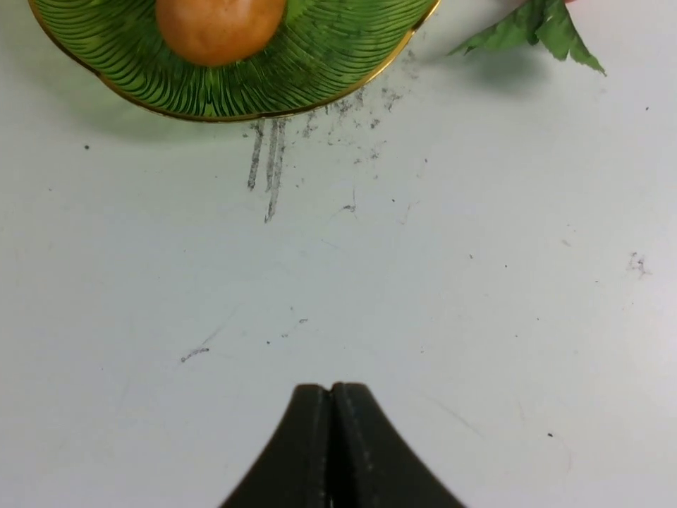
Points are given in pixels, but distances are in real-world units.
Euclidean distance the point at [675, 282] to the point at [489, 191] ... 0.113 m
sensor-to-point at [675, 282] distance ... 0.367 m
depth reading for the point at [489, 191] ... 0.377 m
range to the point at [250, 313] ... 0.363 m
